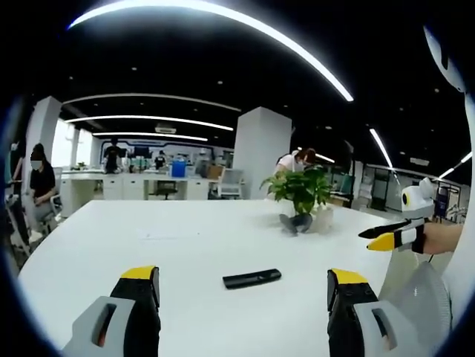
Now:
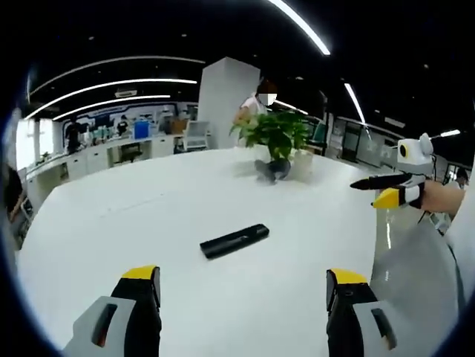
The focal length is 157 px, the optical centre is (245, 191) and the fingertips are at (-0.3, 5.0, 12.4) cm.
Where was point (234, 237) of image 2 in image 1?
[252, 276]
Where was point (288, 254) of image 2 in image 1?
[295, 294]
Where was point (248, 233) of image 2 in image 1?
[263, 274]
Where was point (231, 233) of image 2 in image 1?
[250, 273]
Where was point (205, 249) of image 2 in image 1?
[226, 281]
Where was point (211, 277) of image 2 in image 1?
[227, 305]
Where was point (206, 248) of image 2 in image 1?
[227, 281]
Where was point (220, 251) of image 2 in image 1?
[239, 285]
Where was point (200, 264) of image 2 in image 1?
[220, 292]
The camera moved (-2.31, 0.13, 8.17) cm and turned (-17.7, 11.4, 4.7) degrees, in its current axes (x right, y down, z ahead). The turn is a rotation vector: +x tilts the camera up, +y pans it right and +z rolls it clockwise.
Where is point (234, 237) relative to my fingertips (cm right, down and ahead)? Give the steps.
Same point in image 1: (252, 276)
Lens distortion: too large to triangulate
Estimated depth ≈ 31.1 cm
Right of the camera ≈ -2.3 cm
Down from the camera ≈ 9.4 cm
From the fingertips = (right, down, depth) - fingertips = (-2.3, 9.4, 31.1) - (-0.3, 5.0, 12.4) = (-2.0, 4.4, 18.7) cm
If I closed now, would that point be between the fingertips? no
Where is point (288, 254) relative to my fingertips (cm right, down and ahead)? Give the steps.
Same point in image 1: (295, 294)
Lens distortion: too large to triangulate
Estimated depth ≈ 29.3 cm
Right of the camera ≈ 8.7 cm
Down from the camera ≈ 12.8 cm
From the fingertips = (right, down, depth) - fingertips = (8.7, 12.8, 29.3) - (-0.3, 5.0, 12.4) = (9.0, 7.8, 16.9) cm
If I closed now, would that point be between the fingertips? no
